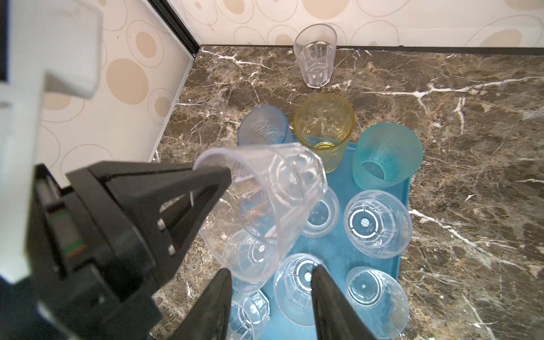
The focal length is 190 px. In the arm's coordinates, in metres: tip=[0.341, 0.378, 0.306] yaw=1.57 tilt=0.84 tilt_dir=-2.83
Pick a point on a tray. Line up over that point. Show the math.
Tray: pixel (331, 247)
Spot straight below the gripper: (319, 247)
Error right in the image: about 0.022 m
Error up in the image: about 0.000 m
Image right, in the arm's axes = (cos(yaw), sin(yaw)) = (cos(1.57), sin(1.57)) = (0.001, 1.000)
Image up, in the arm's axes = (-sin(yaw), cos(yaw)) = (-1.000, 0.001)
Move = error right * image right + error up * image up = 0.022 * (0.001, 1.000) + 0.000 * (-1.000, 0.001) = (0.000, 0.022) m
Goal = tip + move = (0.341, 0.378) + (0.000, 0.022) = (0.341, 0.400) m
Distance to move = sqrt(0.000^2 + 0.022^2) = 0.022 m
Lined up before moving (within 0.02 m)? 0.022 >= 0.02, so no
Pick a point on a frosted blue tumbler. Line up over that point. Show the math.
Frosted blue tumbler: pixel (388, 158)
Spot straight below the gripper: (319, 247)
Error right in the image: about 0.122 m
Error up in the image: about 0.126 m
Image right, in the arm's axes = (cos(yaw), sin(yaw)) = (cos(1.57), sin(1.57)) = (0.001, 1.000)
Image up, in the arm's axes = (-sin(yaw), cos(yaw)) = (-1.000, 0.001)
Move = error right * image right + error up * image up = 0.122 * (0.001, 1.000) + 0.126 * (-1.000, 0.001) = (-0.126, 0.122) m
Goal = tip + move = (0.341, 0.378) + (-0.126, 0.122) = (0.215, 0.500) m
Distance to move = sqrt((-0.126)^2 + 0.122^2) = 0.175 m
Lined up before moving (within 0.02 m)? 0.175 >= 0.02, so no
